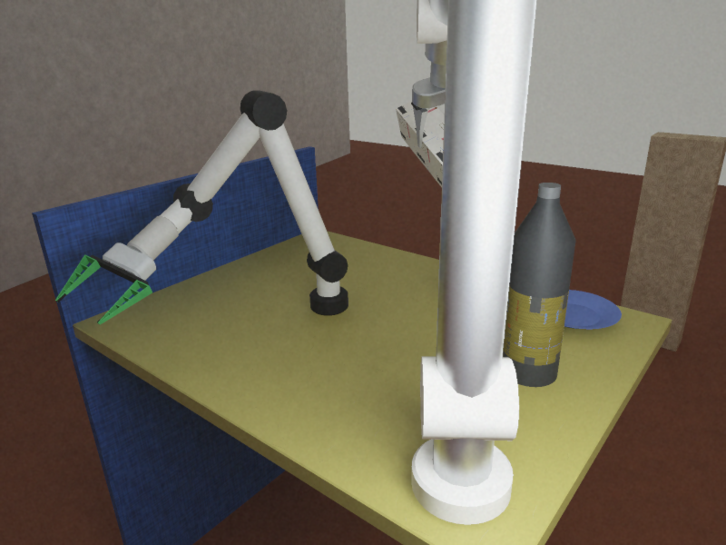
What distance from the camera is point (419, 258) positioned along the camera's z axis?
53.66 inches

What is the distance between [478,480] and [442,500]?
0.049 metres

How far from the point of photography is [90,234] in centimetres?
108.0

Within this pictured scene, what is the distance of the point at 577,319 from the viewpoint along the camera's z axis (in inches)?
41.48

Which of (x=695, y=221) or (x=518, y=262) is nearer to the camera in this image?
(x=518, y=262)

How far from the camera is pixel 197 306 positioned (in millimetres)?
1153

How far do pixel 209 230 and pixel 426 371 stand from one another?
2.773ft

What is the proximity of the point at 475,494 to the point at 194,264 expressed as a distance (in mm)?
885

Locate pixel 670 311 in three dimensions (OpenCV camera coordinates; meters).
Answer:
(1.258, 0.158, 2.267)

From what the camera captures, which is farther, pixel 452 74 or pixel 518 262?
pixel 518 262

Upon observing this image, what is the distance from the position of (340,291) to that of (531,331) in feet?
1.379

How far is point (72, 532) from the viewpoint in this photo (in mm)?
1545

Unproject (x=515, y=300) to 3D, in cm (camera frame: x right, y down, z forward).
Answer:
(22.9, 4.2, 83.3)

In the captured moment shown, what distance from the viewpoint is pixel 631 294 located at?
2.345 metres

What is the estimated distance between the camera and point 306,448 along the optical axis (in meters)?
0.753

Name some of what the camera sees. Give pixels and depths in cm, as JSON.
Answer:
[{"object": "bottle", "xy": [539, 290], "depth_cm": 80.1}]

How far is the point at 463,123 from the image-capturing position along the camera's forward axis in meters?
0.471

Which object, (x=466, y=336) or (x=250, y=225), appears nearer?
(x=466, y=336)
